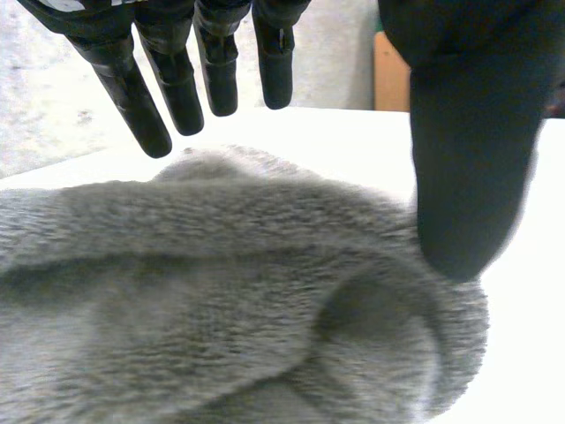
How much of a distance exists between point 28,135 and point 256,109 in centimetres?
51.0

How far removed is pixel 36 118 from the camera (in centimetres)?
60.7

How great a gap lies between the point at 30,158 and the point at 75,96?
13.9 cm

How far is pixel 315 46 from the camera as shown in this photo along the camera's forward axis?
1036mm

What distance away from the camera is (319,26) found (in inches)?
40.35

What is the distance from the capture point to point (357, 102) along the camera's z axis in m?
1.26

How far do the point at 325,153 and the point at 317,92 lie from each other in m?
0.65

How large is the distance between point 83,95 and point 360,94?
92.6 cm

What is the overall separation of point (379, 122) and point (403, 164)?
0.668 ft

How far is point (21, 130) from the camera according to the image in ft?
1.95

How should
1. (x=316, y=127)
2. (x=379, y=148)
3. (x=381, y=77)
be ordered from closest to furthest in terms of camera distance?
(x=379, y=148) < (x=316, y=127) < (x=381, y=77)

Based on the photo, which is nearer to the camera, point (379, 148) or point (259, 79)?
point (379, 148)

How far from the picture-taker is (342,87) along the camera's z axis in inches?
46.52

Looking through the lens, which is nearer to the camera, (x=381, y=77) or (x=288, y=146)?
(x=288, y=146)

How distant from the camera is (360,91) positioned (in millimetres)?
1257

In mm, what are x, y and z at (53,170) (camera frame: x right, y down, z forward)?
(-396, -76, 591)

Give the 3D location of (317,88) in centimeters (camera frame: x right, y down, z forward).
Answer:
(10.8, -39.9, 109.4)

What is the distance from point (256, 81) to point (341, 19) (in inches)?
15.61

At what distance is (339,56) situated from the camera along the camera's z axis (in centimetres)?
112.6

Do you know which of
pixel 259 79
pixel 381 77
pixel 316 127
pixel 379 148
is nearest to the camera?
pixel 379 148

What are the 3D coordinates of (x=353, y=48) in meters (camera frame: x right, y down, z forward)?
(0.237, -0.565, 1.166)

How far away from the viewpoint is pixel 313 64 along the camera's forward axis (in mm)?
1053
